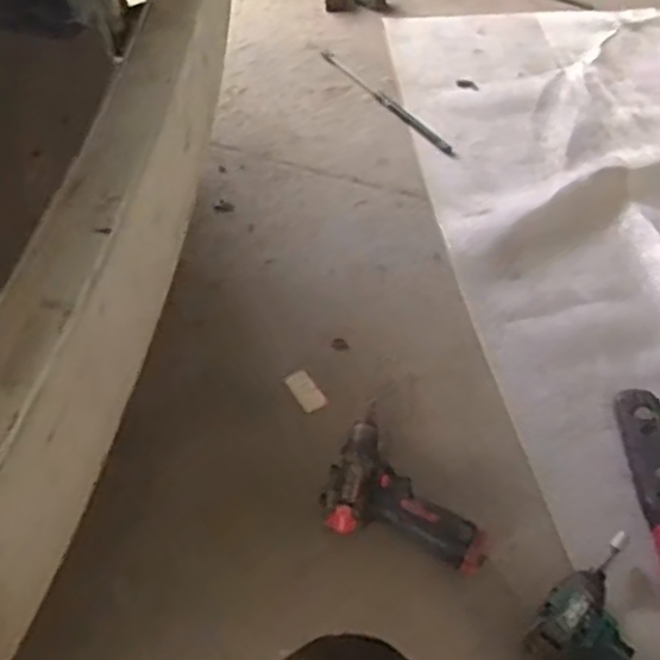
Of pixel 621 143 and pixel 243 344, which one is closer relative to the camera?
pixel 243 344

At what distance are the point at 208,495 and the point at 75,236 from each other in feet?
2.181

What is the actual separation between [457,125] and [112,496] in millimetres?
903

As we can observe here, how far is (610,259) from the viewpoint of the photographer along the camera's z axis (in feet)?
4.236

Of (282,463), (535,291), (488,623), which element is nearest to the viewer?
(488,623)

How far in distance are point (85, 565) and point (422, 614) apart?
397mm

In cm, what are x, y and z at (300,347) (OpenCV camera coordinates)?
(-4.2, 2.4, 112.1)

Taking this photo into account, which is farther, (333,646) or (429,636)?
(429,636)

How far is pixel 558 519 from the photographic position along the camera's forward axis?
97.5 cm

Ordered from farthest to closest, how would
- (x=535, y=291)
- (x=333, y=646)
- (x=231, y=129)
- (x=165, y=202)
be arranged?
(x=231, y=129), (x=535, y=291), (x=333, y=646), (x=165, y=202)

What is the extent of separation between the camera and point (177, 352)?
3.637 feet

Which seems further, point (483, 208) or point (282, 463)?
point (483, 208)

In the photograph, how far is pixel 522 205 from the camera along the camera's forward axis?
130.2 centimetres

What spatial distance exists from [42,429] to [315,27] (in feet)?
5.030

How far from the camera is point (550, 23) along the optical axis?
1.686 meters

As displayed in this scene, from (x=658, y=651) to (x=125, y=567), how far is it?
62.0 cm

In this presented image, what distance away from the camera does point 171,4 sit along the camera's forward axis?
552 millimetres

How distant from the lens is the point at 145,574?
966 millimetres

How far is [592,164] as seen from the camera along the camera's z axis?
4.434ft

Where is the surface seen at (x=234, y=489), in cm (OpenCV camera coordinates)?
(-12.1, 20.3, 101.9)

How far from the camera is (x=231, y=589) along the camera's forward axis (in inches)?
37.90

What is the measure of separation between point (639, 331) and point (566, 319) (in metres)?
0.109

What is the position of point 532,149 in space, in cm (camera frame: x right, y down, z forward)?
(40.0, -35.7, 146.6)
